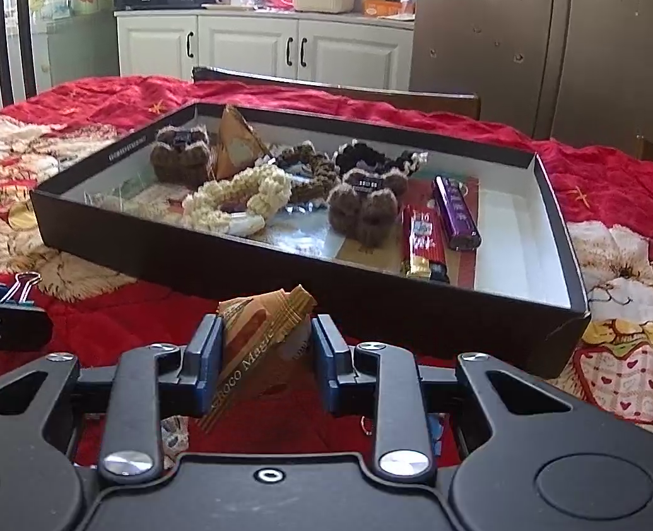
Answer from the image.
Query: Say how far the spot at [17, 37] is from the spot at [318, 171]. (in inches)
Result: about 72.5 inches
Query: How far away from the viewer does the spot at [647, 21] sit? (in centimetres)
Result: about 98.1 centimetres
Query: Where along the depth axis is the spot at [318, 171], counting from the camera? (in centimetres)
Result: about 34.0 centimetres
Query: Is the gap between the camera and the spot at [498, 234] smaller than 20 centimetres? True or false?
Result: false
